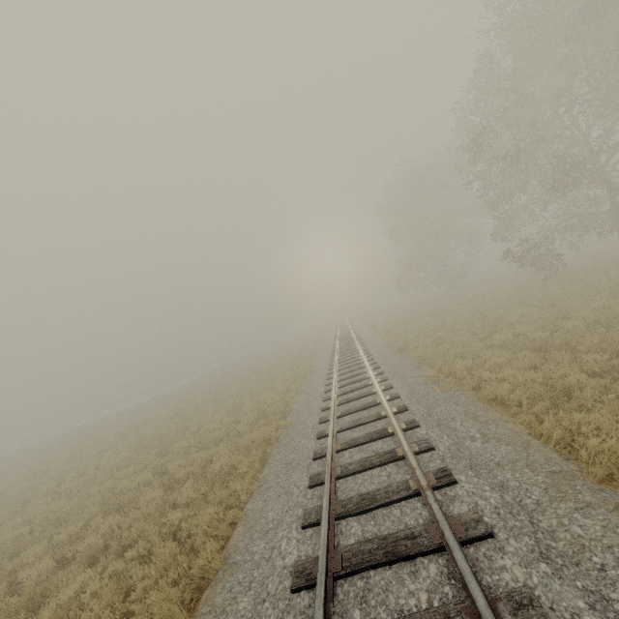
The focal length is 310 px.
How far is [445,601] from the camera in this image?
3055mm

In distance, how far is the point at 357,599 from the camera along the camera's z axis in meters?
3.40

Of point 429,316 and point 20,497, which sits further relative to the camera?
point 429,316

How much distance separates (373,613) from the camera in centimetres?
319

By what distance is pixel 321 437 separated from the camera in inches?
317

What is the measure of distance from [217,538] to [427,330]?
53.8ft

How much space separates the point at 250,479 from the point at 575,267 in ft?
87.3

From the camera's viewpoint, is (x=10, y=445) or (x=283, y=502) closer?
(x=283, y=502)

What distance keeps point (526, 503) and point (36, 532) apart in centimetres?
1362

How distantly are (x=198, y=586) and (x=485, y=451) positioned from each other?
537 cm

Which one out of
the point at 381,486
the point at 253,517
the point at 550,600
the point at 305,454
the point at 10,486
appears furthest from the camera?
the point at 10,486

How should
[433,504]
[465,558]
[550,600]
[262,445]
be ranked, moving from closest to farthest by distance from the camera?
[550,600], [465,558], [433,504], [262,445]

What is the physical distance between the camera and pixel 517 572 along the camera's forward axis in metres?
3.08

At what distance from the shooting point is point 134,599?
5.20 m

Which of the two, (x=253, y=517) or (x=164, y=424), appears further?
(x=164, y=424)

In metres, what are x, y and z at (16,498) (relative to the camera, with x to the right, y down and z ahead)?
(-13.49, 8.72, 14.27)

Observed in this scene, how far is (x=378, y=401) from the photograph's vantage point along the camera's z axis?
9.04 metres

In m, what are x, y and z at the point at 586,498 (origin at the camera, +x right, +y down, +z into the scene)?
(3.40, 2.32, 3.80)

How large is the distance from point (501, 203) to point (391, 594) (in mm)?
26911

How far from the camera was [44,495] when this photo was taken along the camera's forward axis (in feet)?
45.6

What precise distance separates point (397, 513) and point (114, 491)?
1081 cm

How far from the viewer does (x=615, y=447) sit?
13.4ft

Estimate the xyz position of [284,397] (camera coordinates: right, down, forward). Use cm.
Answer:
(-117, 414, 1463)
